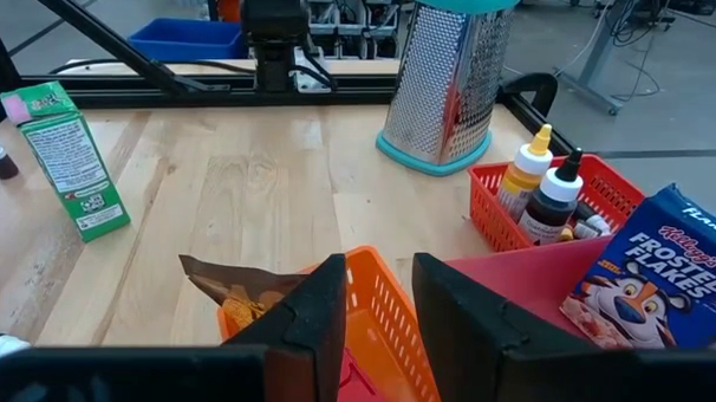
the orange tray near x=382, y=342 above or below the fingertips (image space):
Below
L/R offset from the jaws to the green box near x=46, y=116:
Left: 23.2 cm
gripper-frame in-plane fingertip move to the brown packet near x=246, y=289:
Left: 5.7 cm; down: 4.9 cm
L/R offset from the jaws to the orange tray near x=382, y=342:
Right: 1.9 cm
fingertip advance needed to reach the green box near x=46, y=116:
19.3 cm
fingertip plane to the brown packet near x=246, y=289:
6.5 cm
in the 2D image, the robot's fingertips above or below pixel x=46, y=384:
Above
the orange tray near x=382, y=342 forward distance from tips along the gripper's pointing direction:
13.2 cm
